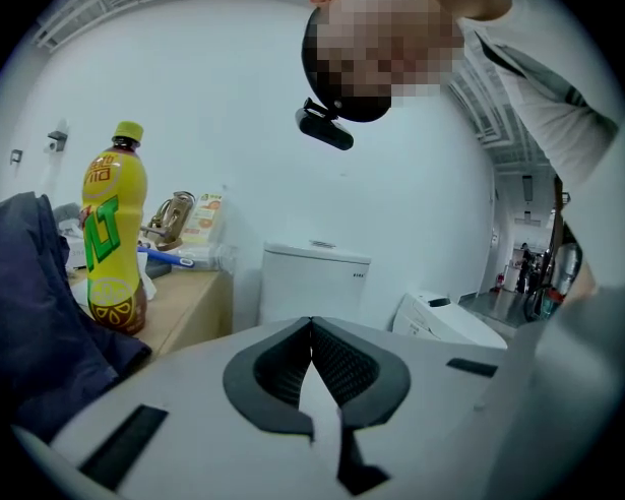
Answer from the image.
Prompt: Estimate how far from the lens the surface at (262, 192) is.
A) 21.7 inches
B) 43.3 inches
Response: A

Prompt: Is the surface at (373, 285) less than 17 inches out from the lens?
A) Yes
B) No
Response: B

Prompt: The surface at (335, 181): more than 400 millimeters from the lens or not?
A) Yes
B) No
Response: A

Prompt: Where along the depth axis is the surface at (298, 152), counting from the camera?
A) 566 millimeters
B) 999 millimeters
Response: A

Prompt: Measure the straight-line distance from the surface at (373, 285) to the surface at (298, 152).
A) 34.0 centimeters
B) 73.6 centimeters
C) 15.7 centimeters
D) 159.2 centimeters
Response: B

